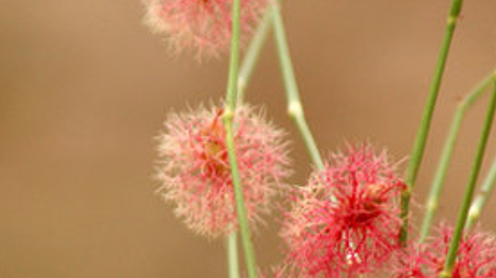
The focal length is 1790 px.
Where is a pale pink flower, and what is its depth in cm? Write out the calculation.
Pixel: (212, 167)
Endpoints: (160, 191), (284, 142)
Apparent size = √((284 − 160)² + (191 − 142)²) = 133 px
Physical size ≈ 1.5 cm
Depth = focal length × physical size / apparent size = 1790 × 1.5 / 133 = 20.2 cm
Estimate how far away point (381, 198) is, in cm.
18.9
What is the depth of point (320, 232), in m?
0.192
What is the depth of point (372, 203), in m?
0.189
